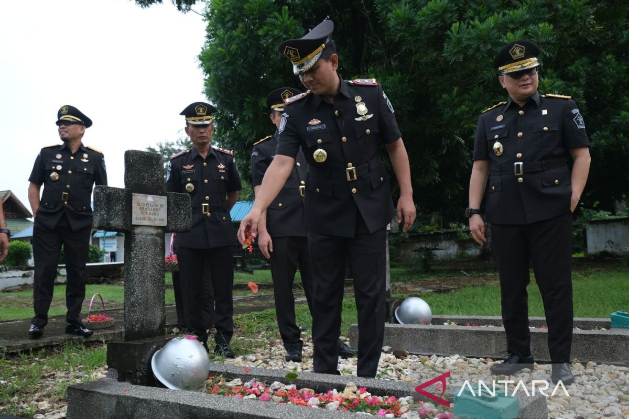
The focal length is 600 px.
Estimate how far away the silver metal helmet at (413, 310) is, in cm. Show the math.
Opposite edges: (394, 312), (432, 312)
Real size ≈ 34.7 cm
Apparent size = 432 − 394 = 38 px
Depth = focal length × real size ÷ apparent size = 600 × 34.7 ÷ 38 = 547.9 cm
